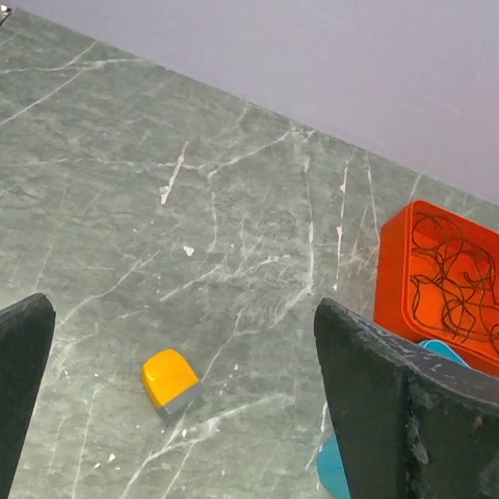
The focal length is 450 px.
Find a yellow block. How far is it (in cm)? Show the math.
Position in the image: (169, 376)
Edges: (153, 356), (184, 404)
Apparent span = sqrt((184 - 153)^2 + (404 - 356)^2) = 57 px
Real span ≈ 5.1 cm
Depth = focal length * real span / apparent span = 450 * 5.1 / 57 = 40.3 cm
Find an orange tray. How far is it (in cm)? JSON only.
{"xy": [456, 280], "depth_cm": 58.7}
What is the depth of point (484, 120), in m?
0.59
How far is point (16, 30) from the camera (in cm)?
58.4
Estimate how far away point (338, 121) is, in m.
0.64
